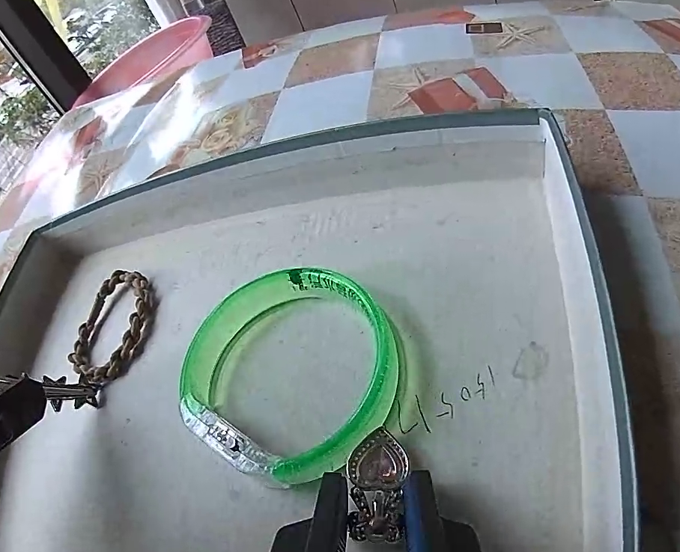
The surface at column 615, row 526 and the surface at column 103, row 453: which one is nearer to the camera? The surface at column 615, row 526.
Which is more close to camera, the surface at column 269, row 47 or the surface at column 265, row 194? The surface at column 265, row 194.
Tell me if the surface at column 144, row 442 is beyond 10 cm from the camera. Yes.
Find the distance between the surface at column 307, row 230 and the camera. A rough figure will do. 20 cm.
